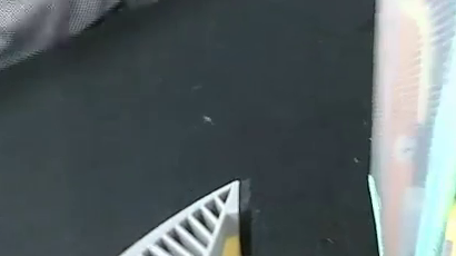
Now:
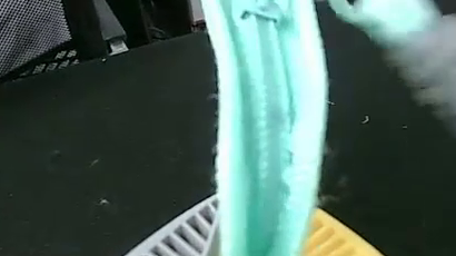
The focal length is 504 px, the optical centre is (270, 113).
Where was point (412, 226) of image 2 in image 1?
out of view
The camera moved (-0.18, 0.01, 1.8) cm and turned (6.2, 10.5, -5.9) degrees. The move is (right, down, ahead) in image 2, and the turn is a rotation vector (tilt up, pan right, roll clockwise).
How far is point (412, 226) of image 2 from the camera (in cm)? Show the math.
Match in image 1: out of view, so can't triangulate
Estimated depth: about 29.3 cm
